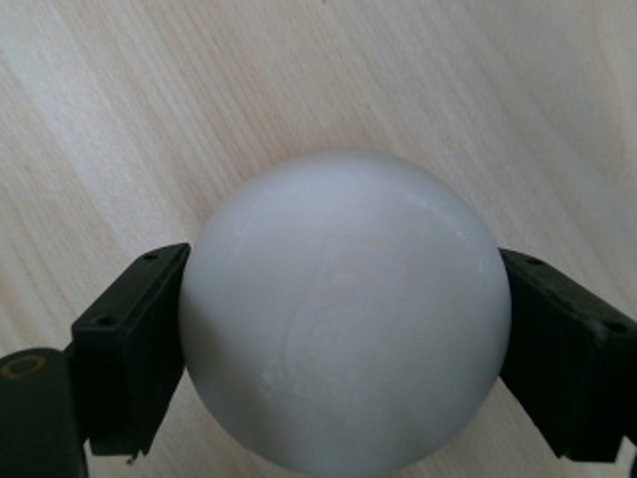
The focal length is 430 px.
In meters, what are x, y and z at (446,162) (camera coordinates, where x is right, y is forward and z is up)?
(0.036, 0.125, 0.022)

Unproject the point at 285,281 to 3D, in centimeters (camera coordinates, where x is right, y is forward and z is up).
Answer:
(-0.6, 7.1, -0.7)

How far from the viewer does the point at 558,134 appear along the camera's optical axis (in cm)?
12.6

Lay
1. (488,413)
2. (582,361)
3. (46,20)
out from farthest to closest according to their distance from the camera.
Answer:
(488,413) → (46,20) → (582,361)

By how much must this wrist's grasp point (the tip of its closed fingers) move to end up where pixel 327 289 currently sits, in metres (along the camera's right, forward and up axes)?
(0.000, -0.041, -0.002)

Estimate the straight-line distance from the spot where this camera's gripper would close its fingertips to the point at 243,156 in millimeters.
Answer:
38

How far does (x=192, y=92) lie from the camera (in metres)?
0.12

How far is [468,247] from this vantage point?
0.07 m

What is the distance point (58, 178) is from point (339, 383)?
0.10 m

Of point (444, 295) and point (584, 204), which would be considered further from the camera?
point (584, 204)

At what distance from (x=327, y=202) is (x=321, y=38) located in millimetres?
68

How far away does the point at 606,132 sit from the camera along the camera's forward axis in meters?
0.13

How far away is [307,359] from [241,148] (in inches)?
2.70

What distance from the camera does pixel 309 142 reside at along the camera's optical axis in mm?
122

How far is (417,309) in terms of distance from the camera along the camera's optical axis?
7.2cm

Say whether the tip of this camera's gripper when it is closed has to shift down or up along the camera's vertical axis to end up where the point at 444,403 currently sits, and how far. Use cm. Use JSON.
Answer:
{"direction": "down", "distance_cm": 2.2}

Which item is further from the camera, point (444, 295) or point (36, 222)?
point (36, 222)

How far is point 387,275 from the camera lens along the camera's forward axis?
7.1cm

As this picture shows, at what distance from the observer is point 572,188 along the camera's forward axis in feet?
0.42

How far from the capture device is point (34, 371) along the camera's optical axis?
59 millimetres

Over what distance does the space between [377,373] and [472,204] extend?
0.236 feet

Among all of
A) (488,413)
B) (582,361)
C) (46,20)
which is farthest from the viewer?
(488,413)

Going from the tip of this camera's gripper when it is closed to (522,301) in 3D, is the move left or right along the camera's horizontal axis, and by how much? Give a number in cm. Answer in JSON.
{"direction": "right", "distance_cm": 3.5}

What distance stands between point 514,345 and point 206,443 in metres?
0.10

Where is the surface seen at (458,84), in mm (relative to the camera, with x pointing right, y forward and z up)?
(39, 123, 43)

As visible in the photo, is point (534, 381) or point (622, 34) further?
point (622, 34)
